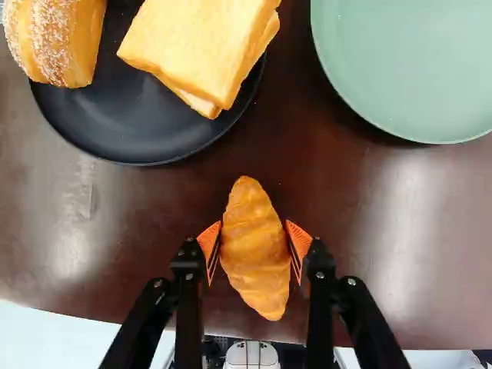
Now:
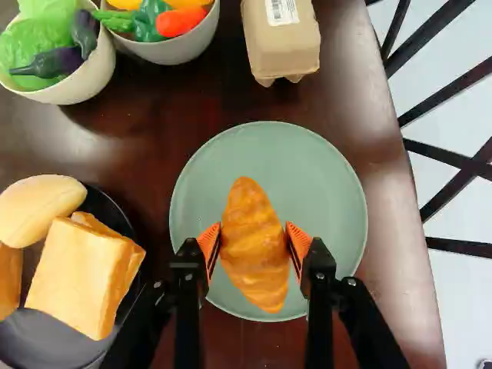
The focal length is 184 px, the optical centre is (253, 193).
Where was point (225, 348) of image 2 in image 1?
[345, 171]
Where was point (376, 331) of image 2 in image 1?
on the gripper
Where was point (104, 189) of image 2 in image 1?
out of view
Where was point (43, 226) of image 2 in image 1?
out of view
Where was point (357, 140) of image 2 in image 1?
out of view
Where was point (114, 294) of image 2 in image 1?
[250, 50]
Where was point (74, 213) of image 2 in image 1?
out of view
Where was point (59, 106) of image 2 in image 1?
out of view
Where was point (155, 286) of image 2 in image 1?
on the gripper
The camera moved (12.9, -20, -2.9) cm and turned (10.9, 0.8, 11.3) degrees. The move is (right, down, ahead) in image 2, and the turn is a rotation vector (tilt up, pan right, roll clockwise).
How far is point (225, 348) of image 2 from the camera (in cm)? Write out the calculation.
Same point in image 1: (345, 171)
Lens distortion: small
With the camera's turn undone = (345, 171) rotated by (-10.9, -0.8, -11.3) degrees = (338, 189)
Parallax in y = 189 - 348 = -159 px
Pixels from centre = 189 - 193 = -4 px
Depth = (focal length * move down - pixels from centre * move ahead) / parallax = (184 * (-20) - (-4) * (-2.9)) / (-159) = (-3680 - 11.6) / (-159) = -3691.6 / (-159) = 23.2 cm
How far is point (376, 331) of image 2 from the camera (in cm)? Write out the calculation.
Same point in image 1: it moves with the camera, so can't triangulate
Depth by eye: about 8.9 cm
